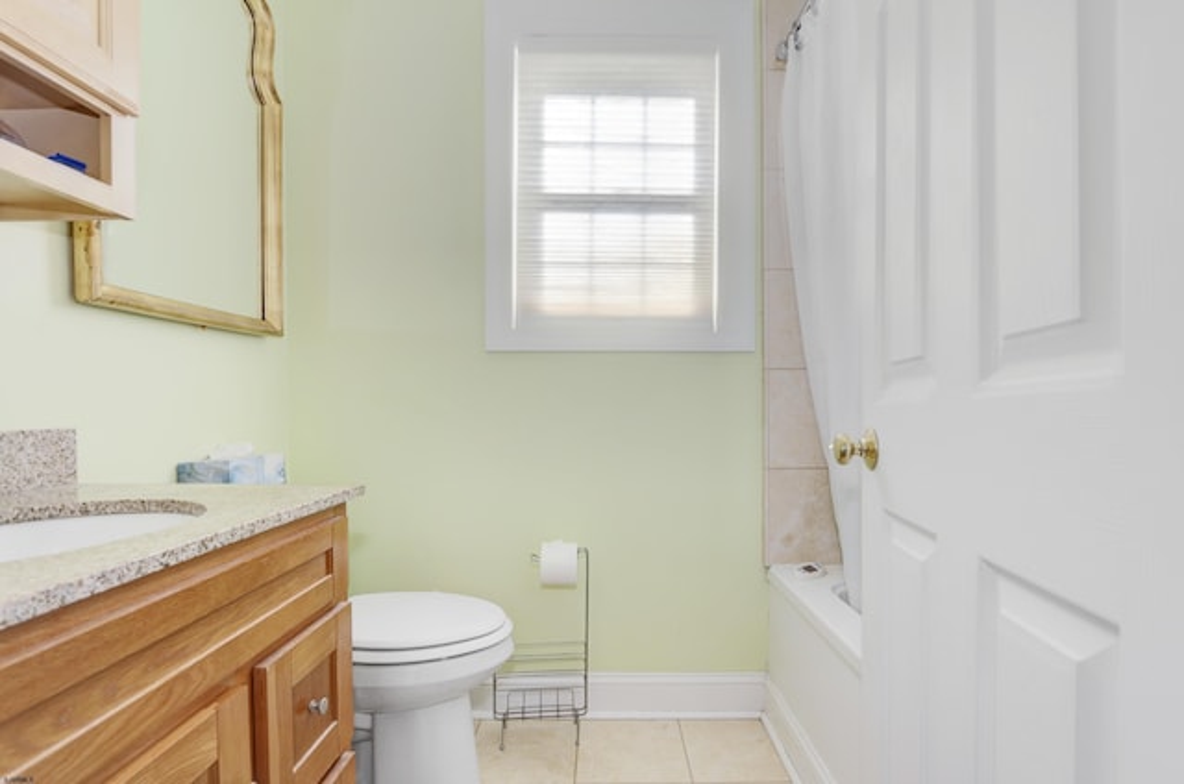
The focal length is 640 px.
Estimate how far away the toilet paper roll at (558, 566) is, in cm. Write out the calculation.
Opposite edges: (558, 540), (558, 587)
Physical span ≈ 13.5 cm
Span in the image = 587 − 540 = 47 px
Depth = focal length × physical span / span in the image = 640 × 13.5 / 47 = 183.8 cm
